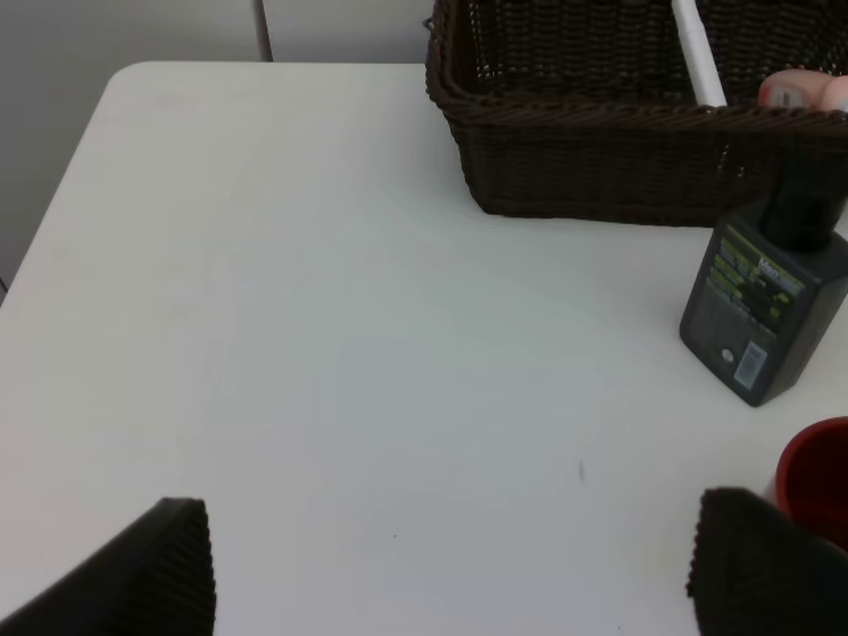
- Teleop check — nudging the hand 40 centimetres forward, would it still be short of the red cup? Reply YES or NO.
- NO
- Compute the distance along the gripper's forward axis from the finger tips to the bottle seen at 770,290. [cm]
- Close to 25.5 centimetres.
- Lateral offset direction of the red cup relative to the TCP: left or right?
- I'm going with right.
- How far should you strafe to line up with the bottle seen at 770,290, in cm?
- Something like 15.8 centimetres to the right.
